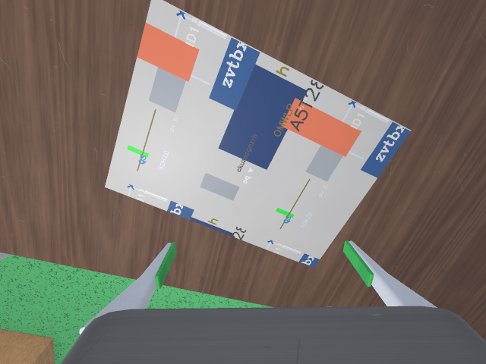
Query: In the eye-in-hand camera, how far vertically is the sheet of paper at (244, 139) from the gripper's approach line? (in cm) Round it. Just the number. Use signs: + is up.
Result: 4
